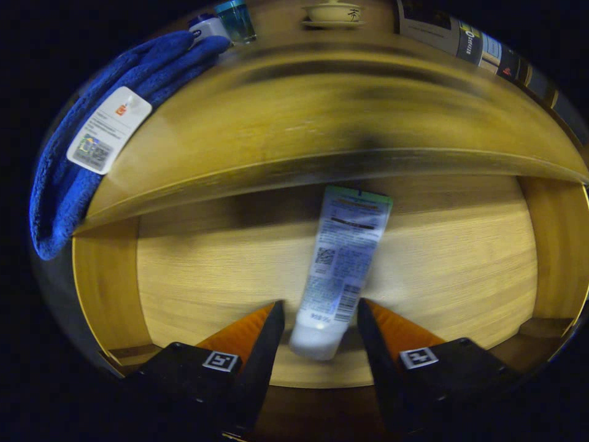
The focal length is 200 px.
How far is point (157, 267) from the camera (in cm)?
16.0
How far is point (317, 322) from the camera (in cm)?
13.5
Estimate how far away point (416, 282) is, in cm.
14.6
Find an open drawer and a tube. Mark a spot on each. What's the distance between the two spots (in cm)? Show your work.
Open drawer: pixel (462, 258), depth: about 14.6 cm
Tube: pixel (344, 270), depth: about 13.6 cm
Offset in the image plane: about 11.1 cm
Depth offset = 14.6 - 13.6 = 1.0 cm
Distance = sqrt(offset in the image plane^2 + depth offset^2) = sqrt(11.1^2 + 1.0^2) = 11.1 cm
